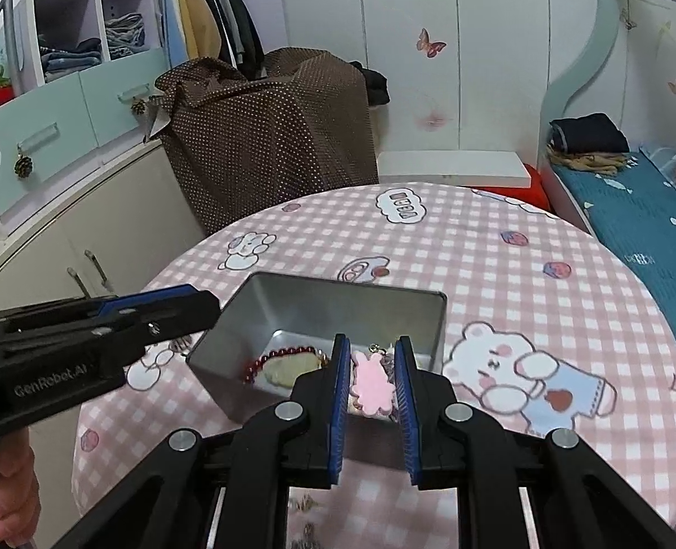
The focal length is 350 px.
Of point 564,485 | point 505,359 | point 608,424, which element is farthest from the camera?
point 505,359

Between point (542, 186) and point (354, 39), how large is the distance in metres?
1.03

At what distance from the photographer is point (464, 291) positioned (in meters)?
0.30

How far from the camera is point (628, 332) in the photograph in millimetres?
216

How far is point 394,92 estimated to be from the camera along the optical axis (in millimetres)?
1341

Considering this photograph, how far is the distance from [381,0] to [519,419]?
1.51 meters

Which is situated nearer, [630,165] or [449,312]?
[449,312]

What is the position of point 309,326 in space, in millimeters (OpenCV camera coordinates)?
(-23, 41, 277)

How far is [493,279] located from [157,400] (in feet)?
1.05

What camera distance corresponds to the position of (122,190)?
0.78 meters

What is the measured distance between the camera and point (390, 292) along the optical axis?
0.725 feet

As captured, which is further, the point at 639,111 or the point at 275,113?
the point at 639,111

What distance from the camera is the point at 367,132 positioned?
1115mm

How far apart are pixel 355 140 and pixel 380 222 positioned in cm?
73.6

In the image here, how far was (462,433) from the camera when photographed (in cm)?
6.6

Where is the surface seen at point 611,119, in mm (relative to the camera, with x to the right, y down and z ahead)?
(1204, -686, 1074)

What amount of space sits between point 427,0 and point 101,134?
4.200 ft

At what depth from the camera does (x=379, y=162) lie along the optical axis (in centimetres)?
141.7

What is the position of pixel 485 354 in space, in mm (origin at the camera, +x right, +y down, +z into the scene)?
(110, 61, 242)

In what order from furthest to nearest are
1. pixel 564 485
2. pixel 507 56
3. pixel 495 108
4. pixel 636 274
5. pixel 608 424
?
pixel 495 108, pixel 507 56, pixel 636 274, pixel 608 424, pixel 564 485

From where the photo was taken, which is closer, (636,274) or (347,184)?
(636,274)

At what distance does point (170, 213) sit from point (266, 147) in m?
0.38

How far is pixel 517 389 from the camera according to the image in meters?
0.21
